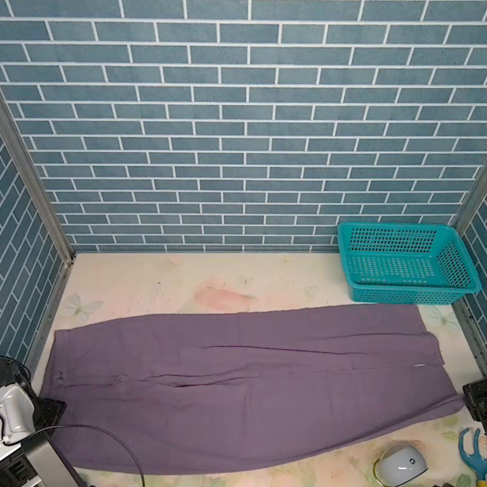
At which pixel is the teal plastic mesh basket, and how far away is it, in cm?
(380, 263), 121.7 cm
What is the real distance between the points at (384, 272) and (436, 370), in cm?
33.9
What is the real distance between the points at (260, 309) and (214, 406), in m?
0.30
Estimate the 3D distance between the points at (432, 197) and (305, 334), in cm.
53.3
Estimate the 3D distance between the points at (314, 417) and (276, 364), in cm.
15.2
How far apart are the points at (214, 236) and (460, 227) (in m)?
0.73
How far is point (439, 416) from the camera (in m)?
0.83
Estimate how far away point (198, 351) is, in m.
1.00
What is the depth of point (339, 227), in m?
1.17
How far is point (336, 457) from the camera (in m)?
0.85
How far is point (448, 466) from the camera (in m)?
0.84
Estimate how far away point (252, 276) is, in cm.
117.8
